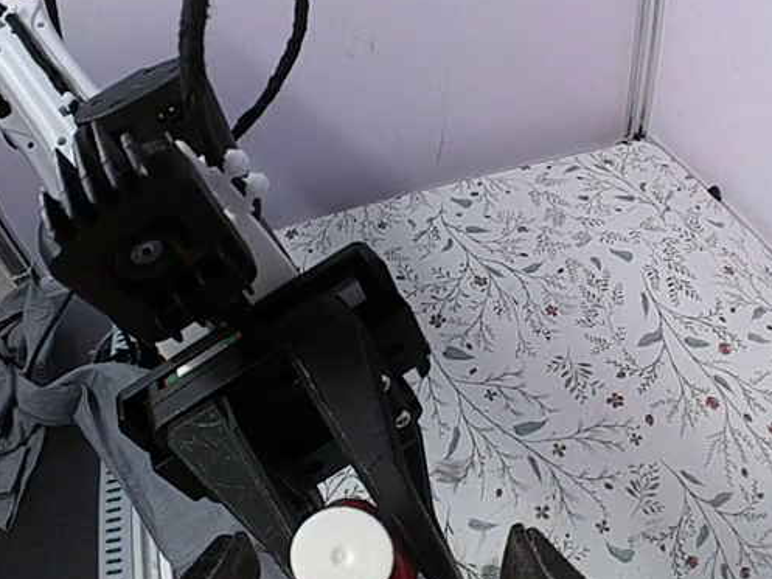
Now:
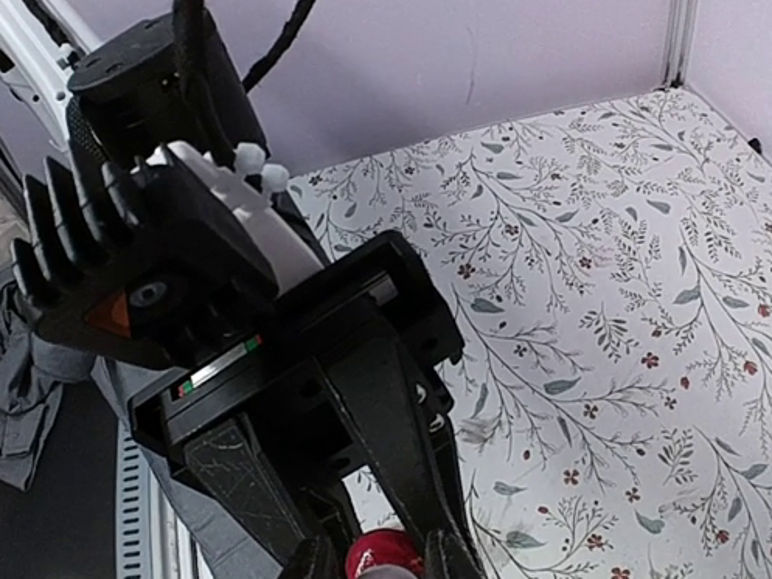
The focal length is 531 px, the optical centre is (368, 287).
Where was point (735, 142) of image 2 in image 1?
[695, 190]
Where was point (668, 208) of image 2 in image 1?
[631, 256]
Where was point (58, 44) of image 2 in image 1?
[60, 92]
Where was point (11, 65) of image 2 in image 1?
[9, 112]
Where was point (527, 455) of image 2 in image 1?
[499, 493]
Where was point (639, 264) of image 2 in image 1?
[603, 310]
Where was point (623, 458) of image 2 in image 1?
[592, 493]
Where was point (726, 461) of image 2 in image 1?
[692, 492]
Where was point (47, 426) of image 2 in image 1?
[28, 468]
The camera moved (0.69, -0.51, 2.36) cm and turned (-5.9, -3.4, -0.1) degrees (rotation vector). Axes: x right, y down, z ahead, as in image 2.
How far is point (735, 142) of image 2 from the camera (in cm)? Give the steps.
Same point in image 1: (695, 190)
Lens distortion: too large to triangulate
Depth by eye ≈ 59.0 cm
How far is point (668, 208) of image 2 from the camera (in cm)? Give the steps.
Same point in image 1: (631, 256)
Lens distortion: too large to triangulate
Depth by eye ≈ 54.1 cm
